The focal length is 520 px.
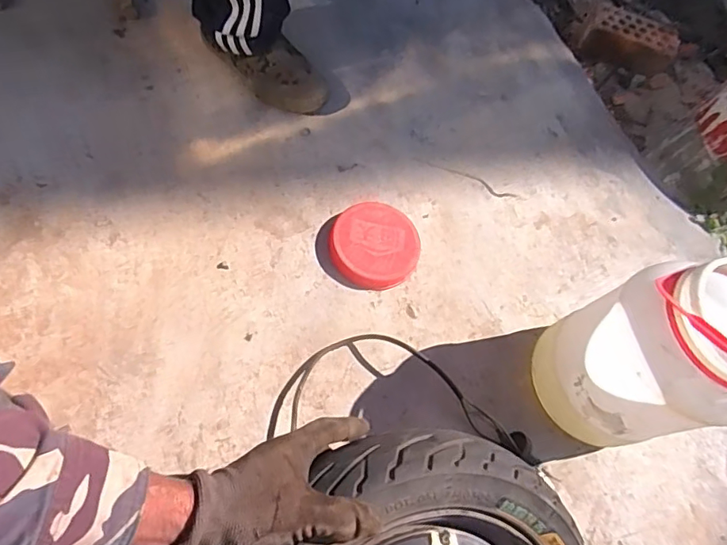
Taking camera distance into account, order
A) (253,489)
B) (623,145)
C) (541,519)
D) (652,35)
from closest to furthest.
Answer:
(253,489) < (541,519) < (623,145) < (652,35)

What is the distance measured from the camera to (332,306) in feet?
2.331

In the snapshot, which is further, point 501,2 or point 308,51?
point 501,2

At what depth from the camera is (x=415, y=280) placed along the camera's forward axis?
0.751 metres

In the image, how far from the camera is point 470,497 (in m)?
0.429

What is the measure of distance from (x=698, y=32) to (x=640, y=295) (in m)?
1.314

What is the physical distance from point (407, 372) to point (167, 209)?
0.404 metres

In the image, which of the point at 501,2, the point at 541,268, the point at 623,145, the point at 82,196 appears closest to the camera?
the point at 82,196

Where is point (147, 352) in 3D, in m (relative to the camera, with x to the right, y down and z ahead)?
(-0.268, 0.099, 0.624)

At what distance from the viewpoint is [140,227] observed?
27.34 inches

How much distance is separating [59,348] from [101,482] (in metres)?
0.342

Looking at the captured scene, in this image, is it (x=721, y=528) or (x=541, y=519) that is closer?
(x=541, y=519)

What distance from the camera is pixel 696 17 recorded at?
149.2 centimetres

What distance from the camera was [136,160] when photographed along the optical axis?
73.8cm

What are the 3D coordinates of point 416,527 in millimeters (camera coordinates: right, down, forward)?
(44, 213, 437)

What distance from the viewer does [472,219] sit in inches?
32.40

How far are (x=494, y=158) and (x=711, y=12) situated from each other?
1127 millimetres

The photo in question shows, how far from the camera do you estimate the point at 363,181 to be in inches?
31.76

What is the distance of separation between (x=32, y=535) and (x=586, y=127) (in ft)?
3.369

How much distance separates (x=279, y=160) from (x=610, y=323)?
0.508m

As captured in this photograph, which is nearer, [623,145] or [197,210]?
[197,210]

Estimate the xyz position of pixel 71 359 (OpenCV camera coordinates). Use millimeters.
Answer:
(-350, 104, 602)

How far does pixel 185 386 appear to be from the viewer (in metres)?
0.617
